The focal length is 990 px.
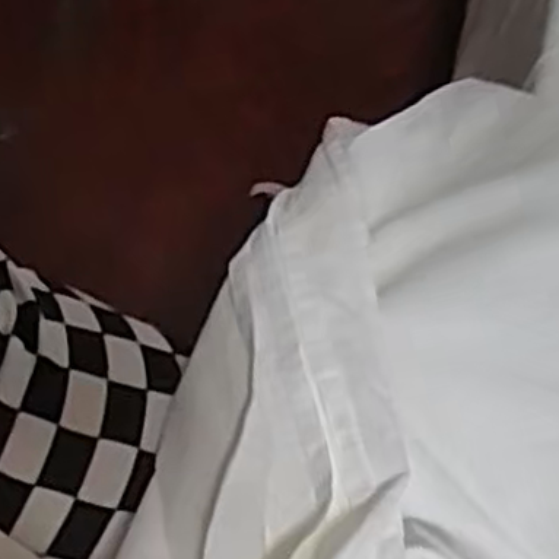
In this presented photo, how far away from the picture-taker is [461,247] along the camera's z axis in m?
0.496

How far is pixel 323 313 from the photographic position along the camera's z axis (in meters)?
0.439

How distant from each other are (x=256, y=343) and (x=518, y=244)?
0.133m

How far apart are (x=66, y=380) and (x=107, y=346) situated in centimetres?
3.5

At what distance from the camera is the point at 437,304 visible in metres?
0.471

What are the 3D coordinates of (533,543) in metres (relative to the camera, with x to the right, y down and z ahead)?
(0.099, 0.103, 0.444)

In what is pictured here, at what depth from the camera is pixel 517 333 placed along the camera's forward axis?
18.12 inches

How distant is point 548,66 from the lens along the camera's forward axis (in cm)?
67.5

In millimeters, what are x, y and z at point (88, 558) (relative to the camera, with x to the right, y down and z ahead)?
(-86, 122, 457)

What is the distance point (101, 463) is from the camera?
1.494 ft

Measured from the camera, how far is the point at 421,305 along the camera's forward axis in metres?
0.473

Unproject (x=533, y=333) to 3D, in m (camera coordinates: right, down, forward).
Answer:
(0.107, 0.021, 0.460)

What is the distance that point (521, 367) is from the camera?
0.456m

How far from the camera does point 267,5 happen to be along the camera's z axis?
3.656 feet

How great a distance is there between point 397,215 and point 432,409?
0.369 ft

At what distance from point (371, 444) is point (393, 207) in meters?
0.168
